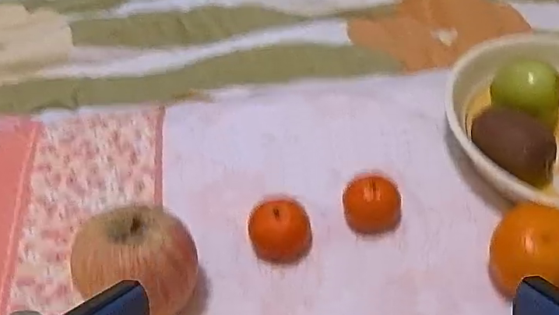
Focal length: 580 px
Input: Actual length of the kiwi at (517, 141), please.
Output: Approx. 63 mm.
